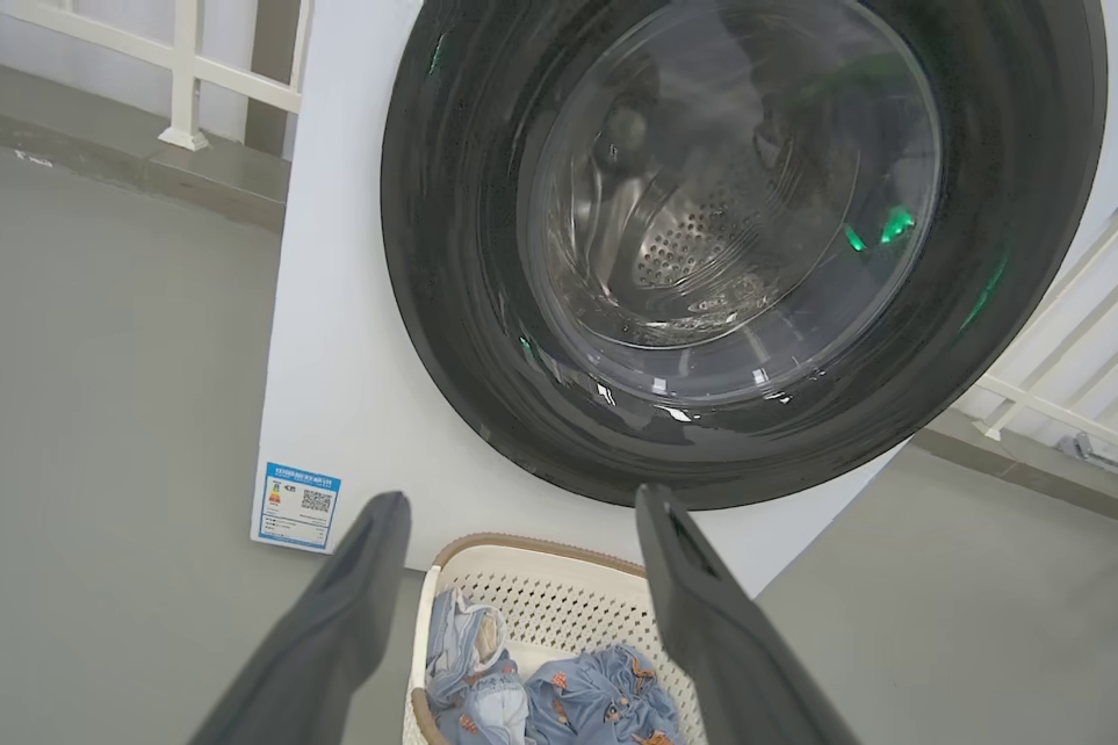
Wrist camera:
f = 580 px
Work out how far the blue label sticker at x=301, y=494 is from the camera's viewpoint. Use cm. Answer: I'd say 53.7cm.
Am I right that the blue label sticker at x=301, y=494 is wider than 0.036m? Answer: yes
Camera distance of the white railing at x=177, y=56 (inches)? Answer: It's roughly 41.1in from the lens.
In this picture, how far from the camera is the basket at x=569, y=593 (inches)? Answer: 23.5in from the camera.
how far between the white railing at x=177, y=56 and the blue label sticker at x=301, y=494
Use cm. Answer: I get 101.5cm.
